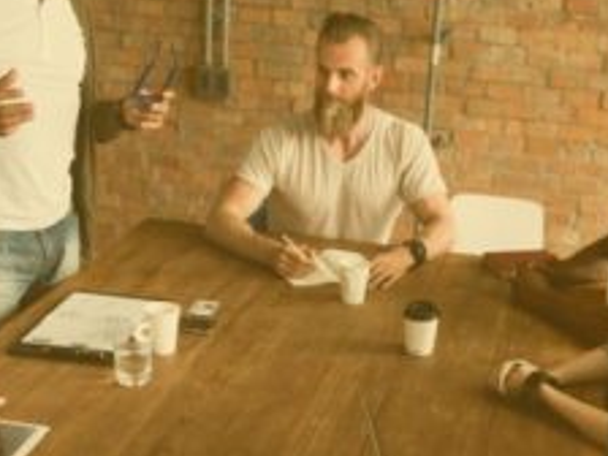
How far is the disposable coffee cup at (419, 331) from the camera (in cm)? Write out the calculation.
Opposite edges: (421, 299), (421, 357)
Actual size ≈ 12.3 cm
Apparent size = 357 − 299 = 58 px
Focal length ≈ 1040 px
Depth = focal length × actual size ÷ apparent size = 1040 × 12.3 ÷ 58 = 220.6 cm
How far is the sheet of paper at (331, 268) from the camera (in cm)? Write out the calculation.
Opposite edges: (287, 279), (365, 266)
Actual size ≈ 20.0 cm
Apparent size = √((365 − 287)² + (279 − 266)²) = 79 px
Depth = focal length × actual size ÷ apparent size = 1040 × 20.0 ÷ 79 = 263.3 cm
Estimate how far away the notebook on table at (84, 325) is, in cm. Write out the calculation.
Opposite edges: (16, 349), (171, 303)
Actual size ≈ 34.6 cm
Apparent size = √((171 − 16)² + (349 − 303)²) = 162 px
Depth = focal length × actual size ÷ apparent size = 1040 × 34.6 ÷ 162 = 222.1 cm
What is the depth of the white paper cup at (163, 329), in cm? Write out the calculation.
Opposite edges: (163, 301), (163, 357)
Actual size ≈ 11.6 cm
Apparent size = 357 − 301 = 56 px
Depth = focal length × actual size ÷ apparent size = 1040 × 11.6 ÷ 56 = 215.4 cm
